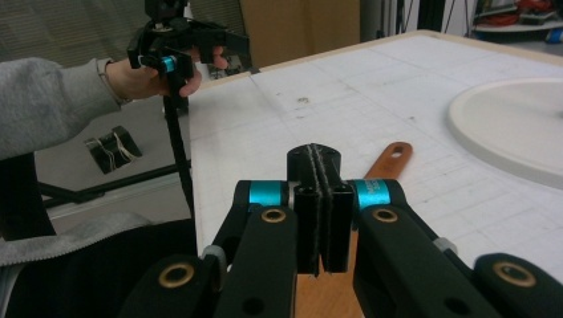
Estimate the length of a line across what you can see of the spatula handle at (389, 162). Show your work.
Physical size ≈ 2.6 cm
Edges: (379, 155), (401, 171)
Apparent size = √((401 - 379)² + (171 - 155)²) = 27 px
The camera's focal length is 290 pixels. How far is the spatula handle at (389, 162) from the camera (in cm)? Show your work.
Distance = focal length · physical size / apparent size = 290 · 2.6 / 27 = 27.9 cm
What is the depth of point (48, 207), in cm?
135.7
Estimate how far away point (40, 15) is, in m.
2.05
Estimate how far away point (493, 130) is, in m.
0.27
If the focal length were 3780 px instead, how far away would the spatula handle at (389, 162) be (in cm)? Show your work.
Distance = focal length · physical size / apparent size = 3780 · 2.6 / 27 = 364.0 cm
